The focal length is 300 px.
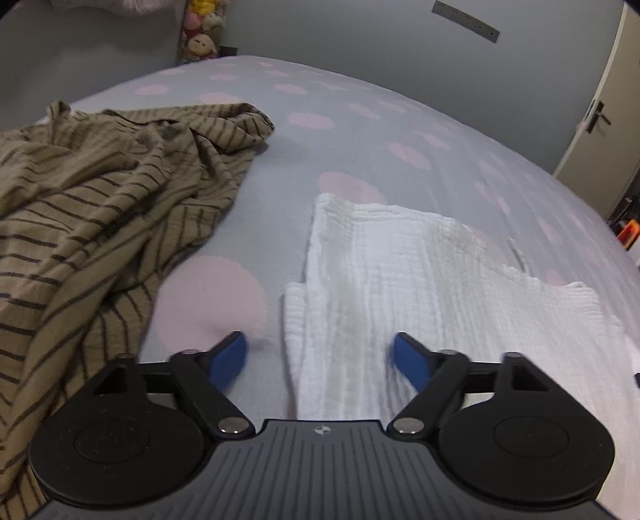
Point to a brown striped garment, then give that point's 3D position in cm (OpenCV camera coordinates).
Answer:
[100,223], at (-10.2, -2.1, 11.2)

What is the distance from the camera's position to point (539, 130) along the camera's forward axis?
52.22 inches

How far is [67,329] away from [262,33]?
1.919 meters

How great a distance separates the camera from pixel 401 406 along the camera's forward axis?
131 mm

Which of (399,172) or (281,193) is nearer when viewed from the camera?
(281,193)

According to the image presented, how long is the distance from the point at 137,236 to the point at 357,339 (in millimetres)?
127

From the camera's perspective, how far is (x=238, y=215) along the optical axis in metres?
0.208

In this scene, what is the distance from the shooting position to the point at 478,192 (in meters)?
0.378

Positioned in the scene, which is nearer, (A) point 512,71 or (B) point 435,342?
(B) point 435,342

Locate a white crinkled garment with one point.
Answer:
(420,280)

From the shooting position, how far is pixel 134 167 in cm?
17.1

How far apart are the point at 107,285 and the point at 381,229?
0.620ft

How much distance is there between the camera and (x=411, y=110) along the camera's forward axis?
0.678 metres

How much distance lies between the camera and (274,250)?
19.3 cm

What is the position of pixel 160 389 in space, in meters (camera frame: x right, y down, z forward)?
(-0.050, 0.039, 0.081)

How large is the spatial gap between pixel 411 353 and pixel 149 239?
148mm

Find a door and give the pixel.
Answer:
[600,112]

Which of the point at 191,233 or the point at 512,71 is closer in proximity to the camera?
the point at 191,233

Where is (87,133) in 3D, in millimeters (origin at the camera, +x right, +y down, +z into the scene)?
(-173, -101, 157)

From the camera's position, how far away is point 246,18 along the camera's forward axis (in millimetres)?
1285
